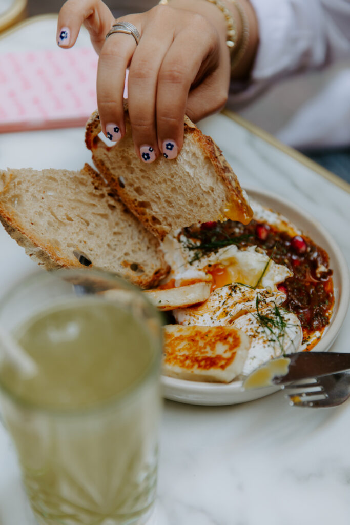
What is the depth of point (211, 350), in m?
0.386
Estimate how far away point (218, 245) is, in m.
0.477
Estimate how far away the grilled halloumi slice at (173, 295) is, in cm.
42.8
